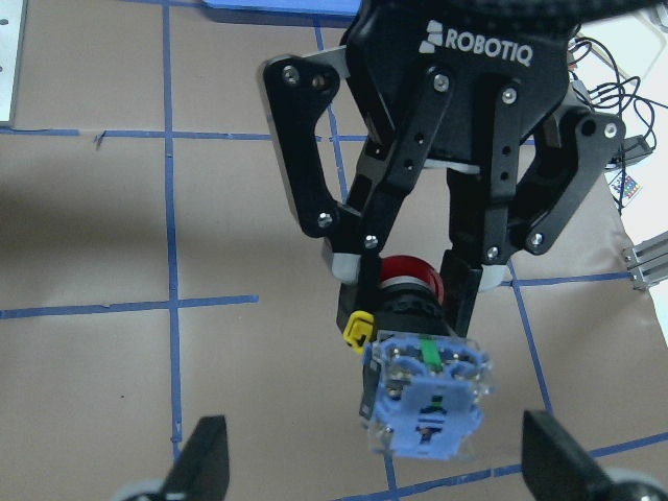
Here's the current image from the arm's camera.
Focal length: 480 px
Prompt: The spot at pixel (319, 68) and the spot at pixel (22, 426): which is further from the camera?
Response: the spot at pixel (22, 426)

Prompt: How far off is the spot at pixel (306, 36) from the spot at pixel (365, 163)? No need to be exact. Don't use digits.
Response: twenty-seven inches

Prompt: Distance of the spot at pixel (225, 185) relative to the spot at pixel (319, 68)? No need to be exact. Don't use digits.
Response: twenty-one inches

